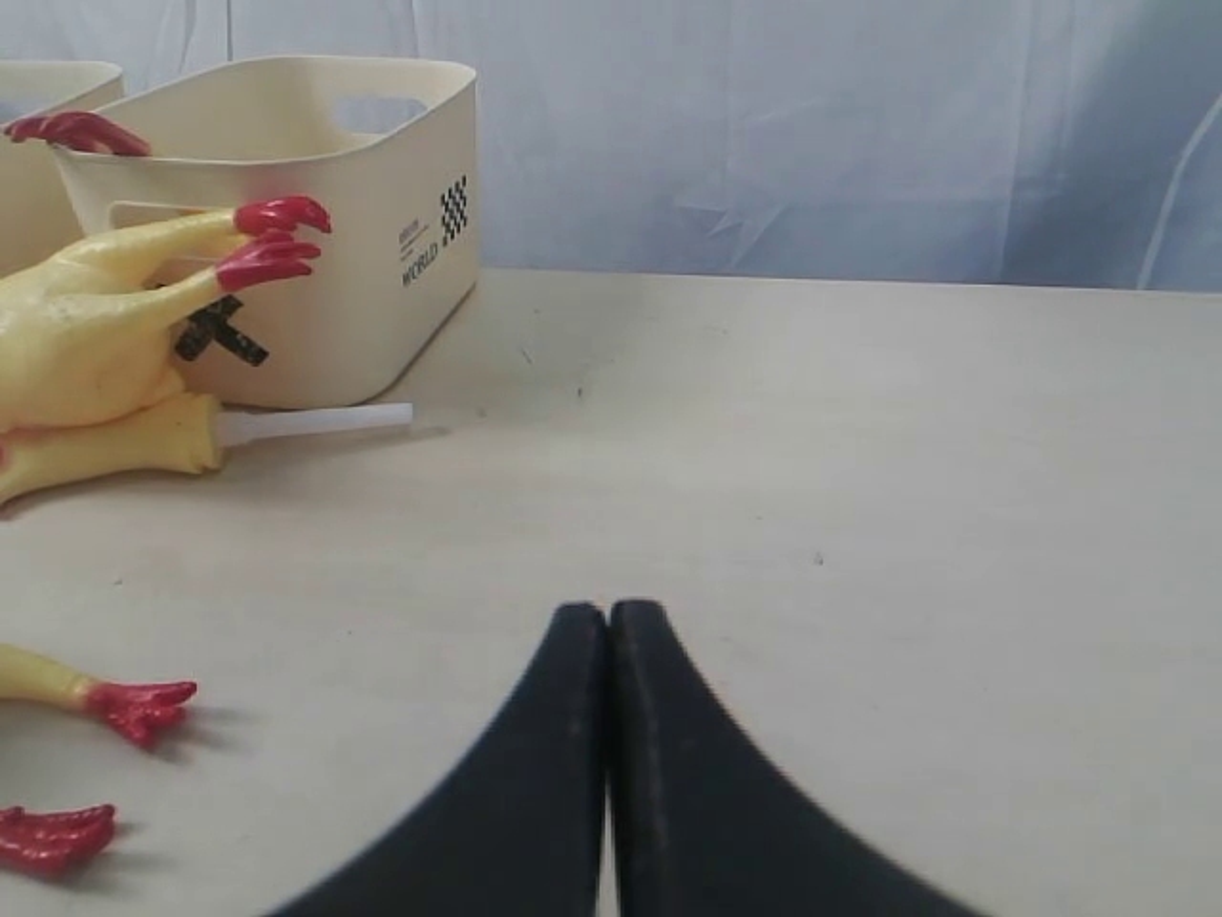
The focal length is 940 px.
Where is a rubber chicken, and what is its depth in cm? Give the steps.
Location: (96, 400)
Edges: (143, 226), (182, 470)
Size in pixels = √((182 - 143)² + (470 - 226)²) = 247 px
True size ≈ 11.7 cm
Distance from the camera = focal length × true size / size in pixels = 940 × 11.7 / 247 = 44.5 cm
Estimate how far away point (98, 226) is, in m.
0.475
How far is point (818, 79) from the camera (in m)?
0.708
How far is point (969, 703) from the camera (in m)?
0.342
